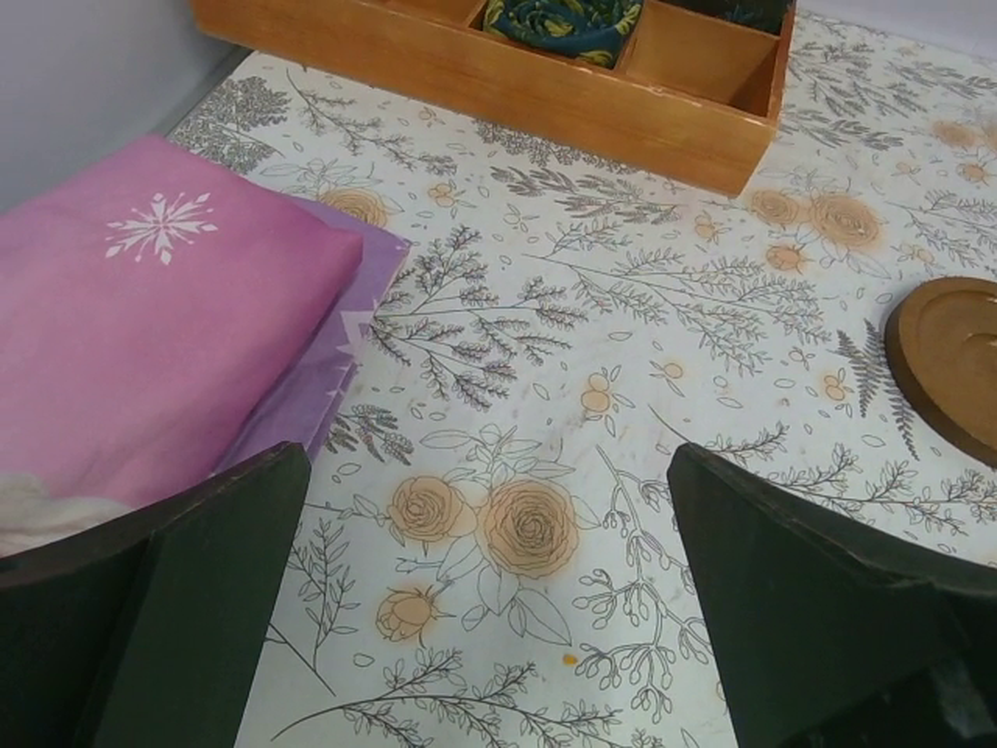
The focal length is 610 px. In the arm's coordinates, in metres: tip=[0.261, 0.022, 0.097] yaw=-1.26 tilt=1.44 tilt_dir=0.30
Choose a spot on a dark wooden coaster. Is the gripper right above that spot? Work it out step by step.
Dark wooden coaster: at (943, 328)
Spot straight below the gripper: (465, 562)
Gap right in the picture: about 0.235 m
Gap up in the picture: about 0.120 m
Picture right, in the arm's axes = (cos(yaw), sin(yaw)) = (cos(-1.26), sin(-1.26)) = (0.306, -0.952)
Picture up, in the arm's axes = (-sin(yaw), cos(yaw)) = (0.952, 0.306)
Move = gap right * picture right + gap up * picture up = 0.235 * (0.306, -0.952) + 0.120 * (0.952, 0.306) = (0.186, -0.187) m
New position = tip + move = (0.261, 0.022) + (0.186, -0.187) = (0.447, -0.165) m
Distance to move = sqrt(0.186^2 + (-0.187)^2) = 0.264 m
Lined up (within 0.02 m)? 0.264 >= 0.02, so no
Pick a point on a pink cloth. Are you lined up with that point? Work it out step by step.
Pink cloth: at (167, 284)
Spot straight below the gripper: (465, 562)
Gap right in the picture: about -0.113 m
Gap up in the picture: about 0.082 m
Picture right, in the arm's axes = (cos(yaw), sin(yaw)) = (cos(-1.26), sin(-1.26)) = (0.306, -0.952)
Picture up, in the arm's axes = (-sin(yaw), cos(yaw)) = (0.952, 0.306)
Move = gap right * picture right + gap up * picture up = -0.113 * (0.306, -0.952) + 0.082 * (0.952, 0.306) = (0.043, 0.133) m
New position = tip + move = (0.261, 0.022) + (0.043, 0.133) = (0.304, 0.155) m
Distance to move = sqrt(0.043^2 + 0.133^2) = 0.140 m
Lined up (within 0.02 m)? 0.140 >= 0.02, so no
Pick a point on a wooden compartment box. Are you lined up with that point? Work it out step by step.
Wooden compartment box: at (687, 105)
Spot straight below the gripper: (465, 562)
Gap right in the picture: about 0.104 m
Gap up in the picture: about 0.223 m
Picture right, in the arm's axes = (cos(yaw), sin(yaw)) = (cos(-1.26), sin(-1.26)) = (0.306, -0.952)
Picture up, in the arm's axes = (-sin(yaw), cos(yaw)) = (0.952, 0.306)
Move = gap right * picture right + gap up * picture up = 0.104 * (0.306, -0.952) + 0.223 * (0.952, 0.306) = (0.244, -0.031) m
New position = tip + move = (0.261, 0.022) + (0.244, -0.031) = (0.505, -0.009) m
Distance to move = sqrt(0.244^2 + (-0.031)^2) = 0.246 m
Lined up (within 0.02 m)? 0.246 >= 0.02, so no
